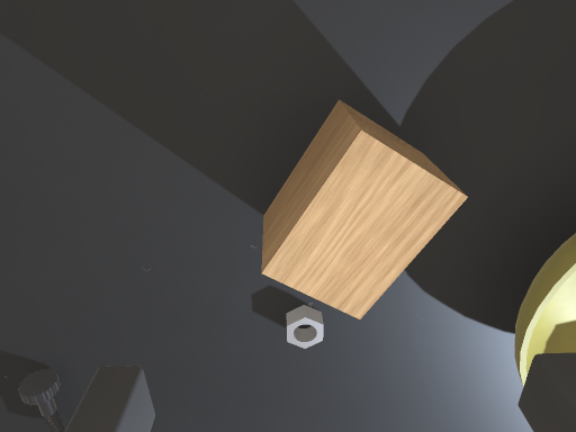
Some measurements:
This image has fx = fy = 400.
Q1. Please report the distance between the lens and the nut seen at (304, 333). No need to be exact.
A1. 22cm

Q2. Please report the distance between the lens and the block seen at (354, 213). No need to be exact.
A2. 14cm

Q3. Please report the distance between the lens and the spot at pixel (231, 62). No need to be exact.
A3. 16cm

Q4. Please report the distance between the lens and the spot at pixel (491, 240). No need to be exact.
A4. 20cm

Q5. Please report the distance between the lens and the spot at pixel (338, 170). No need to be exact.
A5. 13cm

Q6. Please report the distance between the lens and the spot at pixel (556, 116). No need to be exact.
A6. 17cm

